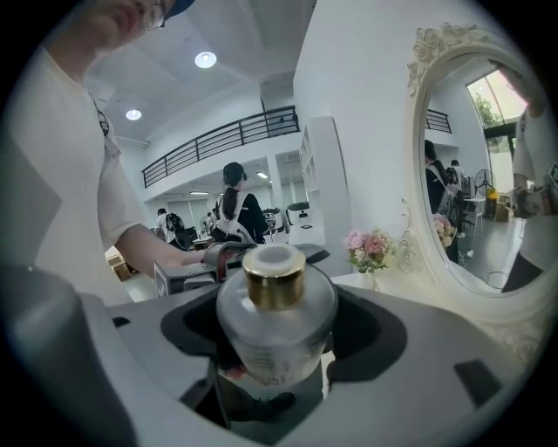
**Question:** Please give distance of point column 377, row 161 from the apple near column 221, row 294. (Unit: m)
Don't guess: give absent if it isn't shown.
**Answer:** absent

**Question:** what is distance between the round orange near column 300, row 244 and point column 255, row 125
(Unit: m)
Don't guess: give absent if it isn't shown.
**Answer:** absent

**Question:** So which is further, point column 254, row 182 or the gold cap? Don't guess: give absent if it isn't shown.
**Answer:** point column 254, row 182

